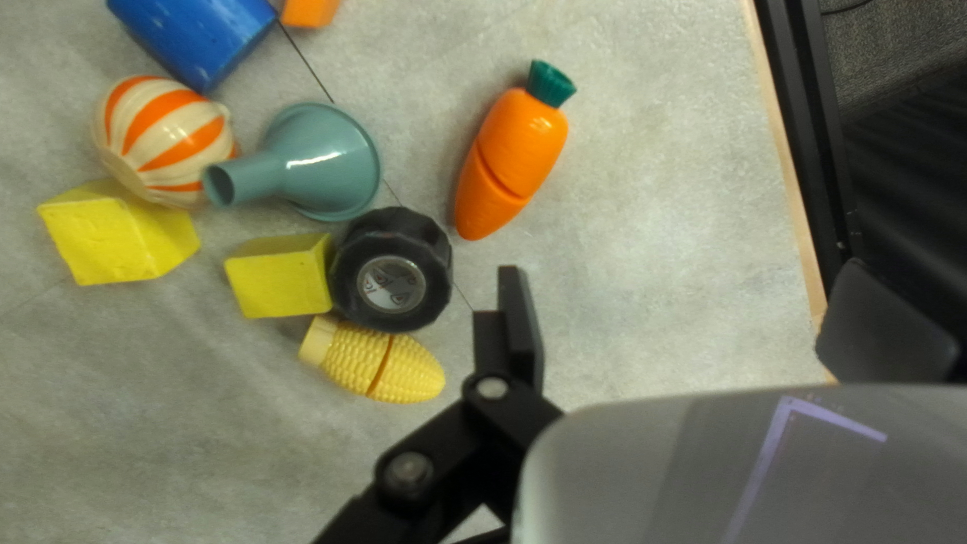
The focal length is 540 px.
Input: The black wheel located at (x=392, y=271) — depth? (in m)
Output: 0.24 m
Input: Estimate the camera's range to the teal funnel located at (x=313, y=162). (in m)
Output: 0.22 m
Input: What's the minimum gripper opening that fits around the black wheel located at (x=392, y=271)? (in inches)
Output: 2 in
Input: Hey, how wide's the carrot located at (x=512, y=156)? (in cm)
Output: 3 cm
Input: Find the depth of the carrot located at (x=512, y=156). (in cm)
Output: 21 cm
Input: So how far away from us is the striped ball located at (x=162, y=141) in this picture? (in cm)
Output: 19 cm
